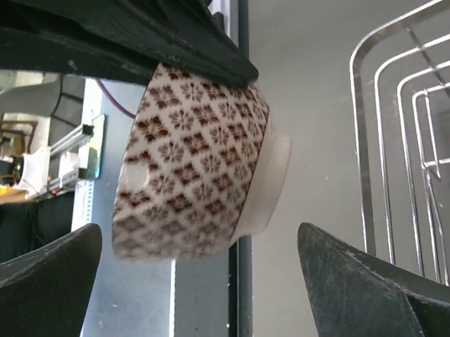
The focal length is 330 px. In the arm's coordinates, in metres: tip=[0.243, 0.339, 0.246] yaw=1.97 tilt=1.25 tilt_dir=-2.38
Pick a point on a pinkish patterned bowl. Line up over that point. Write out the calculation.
Pinkish patterned bowl: at (187, 198)
Spot straight below the gripper: (198, 230)
Gap right in the picture ≈ 0.019 m (measured in the arm's xy plane; from this camera angle, the point appears left of the landing spot)
Gap up in the picture ≈ 0.009 m
Picture right, in the arm's axes = (cos(yaw), sin(yaw)) = (cos(1.97), sin(1.97)) = (-0.389, 0.921)
Picture up, in the arm's axes = (-sin(yaw), cos(yaw)) = (-0.921, -0.389)
Move = gap right · picture right + gap up · picture up = 0.019 · (-0.389, 0.921) + 0.009 · (-0.921, -0.389) = (-0.016, 0.014) m
Target = tip + move = (0.243, 0.339) + (-0.016, 0.014) = (0.227, 0.353) m
Distance to move = √((-0.016)² + 0.014²) = 0.021 m
Lined up to begin with (within 0.02 m)? 0.021 ≥ 0.02, so no
